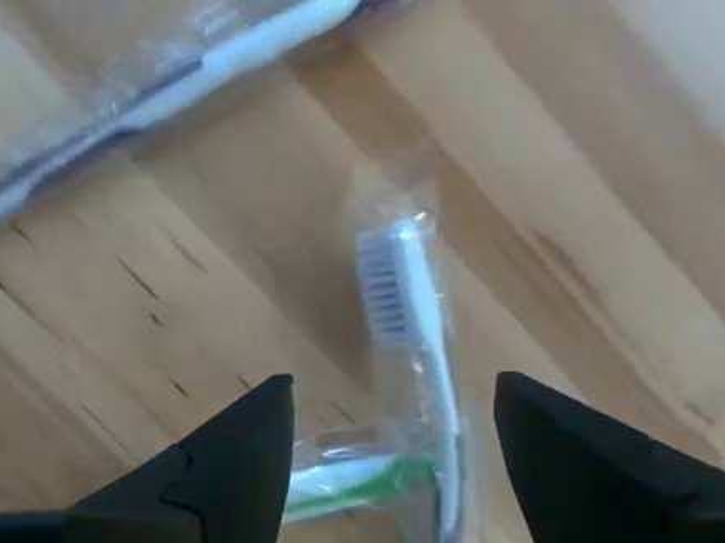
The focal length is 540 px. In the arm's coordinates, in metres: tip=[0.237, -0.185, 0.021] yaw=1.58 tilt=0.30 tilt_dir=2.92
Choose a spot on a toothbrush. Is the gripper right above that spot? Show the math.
Toothbrush: at (402, 305)
Spot straight below the gripper: (383, 362)
Gap right in the picture ≈ 0.004 m
Gap up in the picture ≈ 0.015 m
Picture right, in the arm's axes = (cos(yaw), sin(yaw)) = (cos(1.58), sin(1.58)) = (-0.009, 1.000)
Picture up, in the arm's axes = (-sin(yaw), cos(yaw)) = (-1.000, -0.009)
Move = gap right × picture right + gap up × picture up = 0.004 × (-0.009, 1.000) + 0.015 × (-1.000, -0.009) = (-0.015, 0.004) m
Target = tip + move = (0.237, -0.185) + (-0.015, 0.004) = (0.222, -0.181) m
Distance to move = √((-0.015)² + 0.004²) = 0.016 m
Lined up (within 0.02 m)? 0.016 < 0.02, so yes
